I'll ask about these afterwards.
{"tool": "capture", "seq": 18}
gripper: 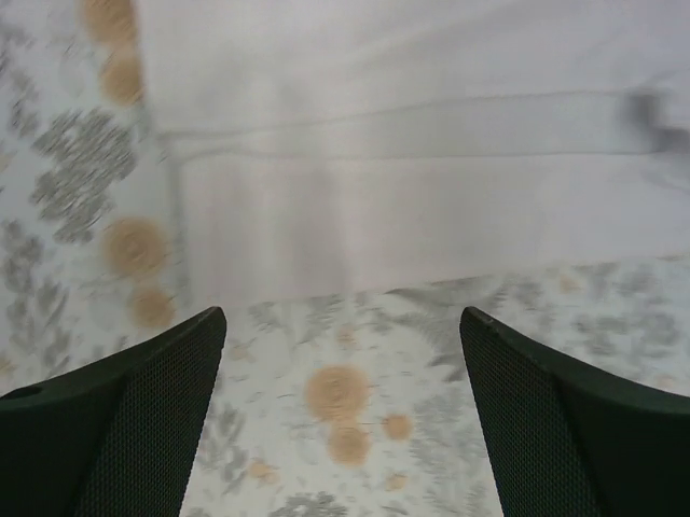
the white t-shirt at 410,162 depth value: 30.2 cm
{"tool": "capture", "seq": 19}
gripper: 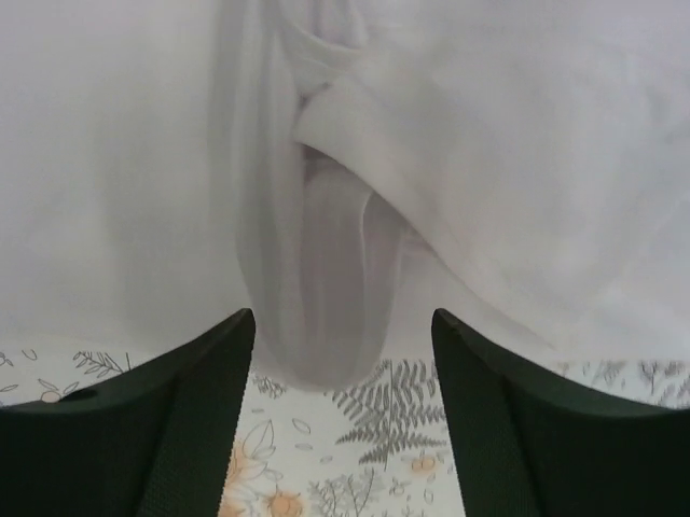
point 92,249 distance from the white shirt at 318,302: 10.0 cm
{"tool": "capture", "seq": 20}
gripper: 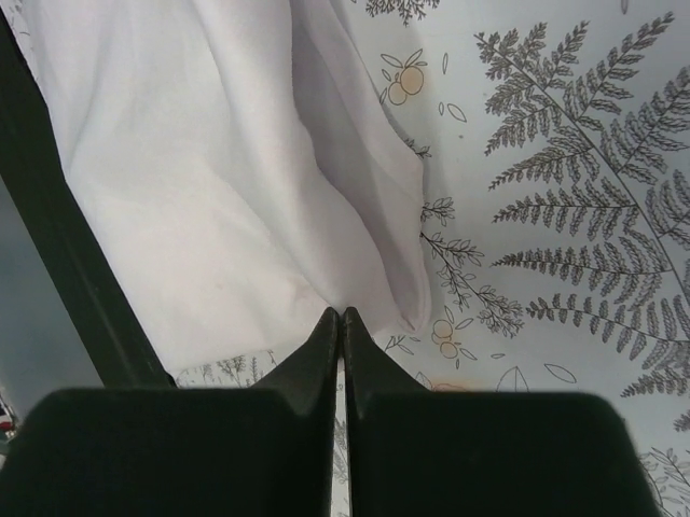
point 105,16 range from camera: 18.3 cm
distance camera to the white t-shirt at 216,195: 18.6 cm
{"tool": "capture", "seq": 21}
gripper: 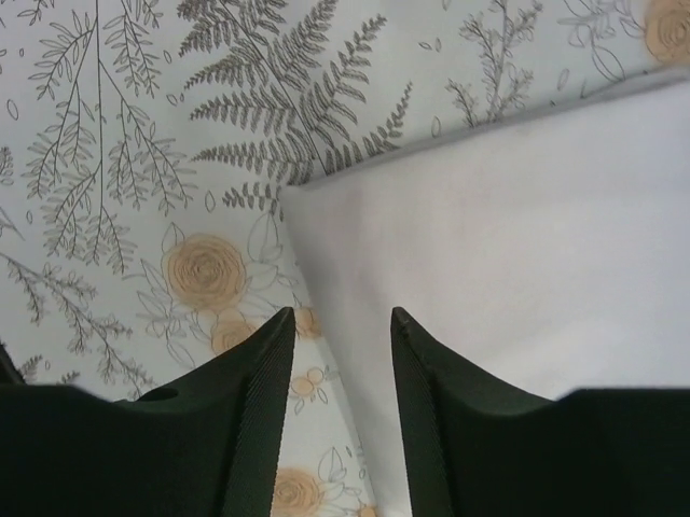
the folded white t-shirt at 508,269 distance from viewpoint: 19.4 cm
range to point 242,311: 21.5 cm
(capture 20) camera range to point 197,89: 16.9 cm
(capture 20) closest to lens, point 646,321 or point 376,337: Point 646,321
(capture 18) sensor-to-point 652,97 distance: 33.0 cm
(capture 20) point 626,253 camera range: 14.1 cm
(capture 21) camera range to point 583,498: 3.4 cm
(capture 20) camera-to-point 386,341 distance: 20.9 cm
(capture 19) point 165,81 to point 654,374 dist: 28.5 cm
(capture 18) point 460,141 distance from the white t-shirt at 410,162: 4.1 cm
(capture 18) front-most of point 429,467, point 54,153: Point 54,153
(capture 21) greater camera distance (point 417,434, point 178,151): Point 178,151
